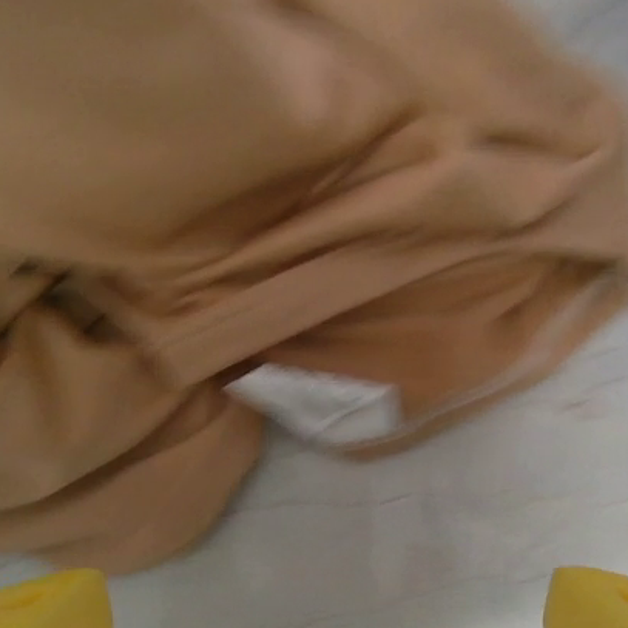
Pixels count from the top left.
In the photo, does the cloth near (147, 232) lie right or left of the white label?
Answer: left
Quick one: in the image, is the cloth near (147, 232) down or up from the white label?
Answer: up
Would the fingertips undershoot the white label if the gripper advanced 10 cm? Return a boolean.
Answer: false
